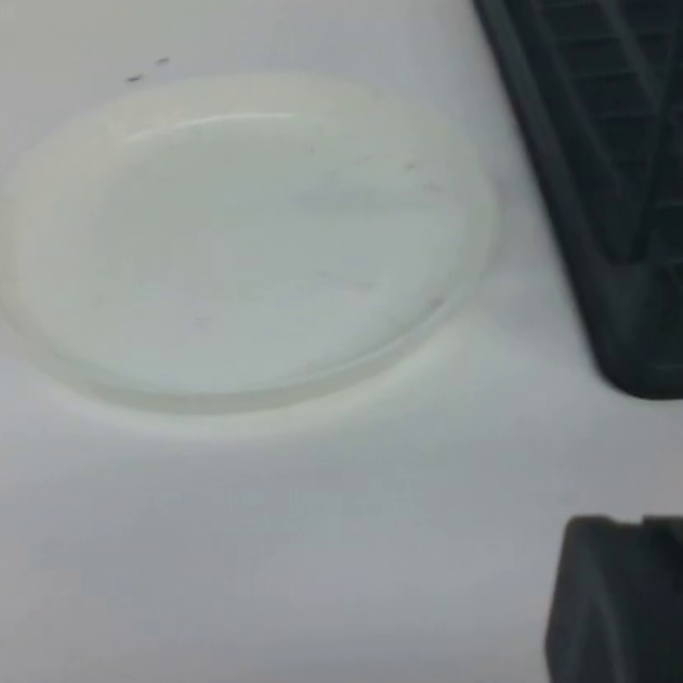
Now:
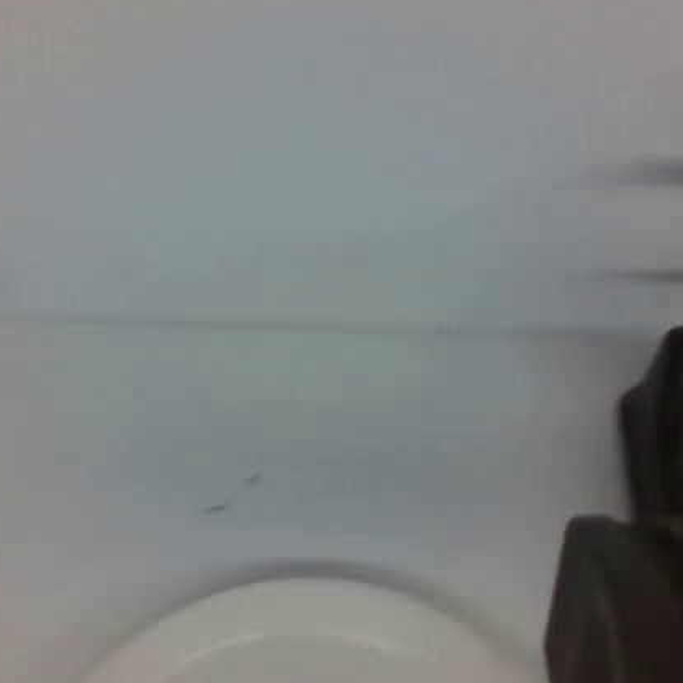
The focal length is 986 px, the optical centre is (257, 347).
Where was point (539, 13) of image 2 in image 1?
out of view
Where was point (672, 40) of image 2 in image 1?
out of view
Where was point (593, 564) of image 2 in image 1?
on the gripper
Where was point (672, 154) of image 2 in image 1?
out of view
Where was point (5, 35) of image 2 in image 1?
out of view
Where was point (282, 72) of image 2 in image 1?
out of view
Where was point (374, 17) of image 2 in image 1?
out of view
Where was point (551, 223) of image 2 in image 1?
out of view
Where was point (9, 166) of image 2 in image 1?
out of view
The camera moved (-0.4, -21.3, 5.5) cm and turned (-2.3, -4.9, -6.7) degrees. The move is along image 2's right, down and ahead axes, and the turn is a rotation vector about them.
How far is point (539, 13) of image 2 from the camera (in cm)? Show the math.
In image 1: out of view, so can't triangulate
Estimated depth ≈ 34.3 cm
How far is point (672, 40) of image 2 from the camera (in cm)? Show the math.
In image 1: out of view, so can't triangulate
Estimated depth ≈ 34.7 cm
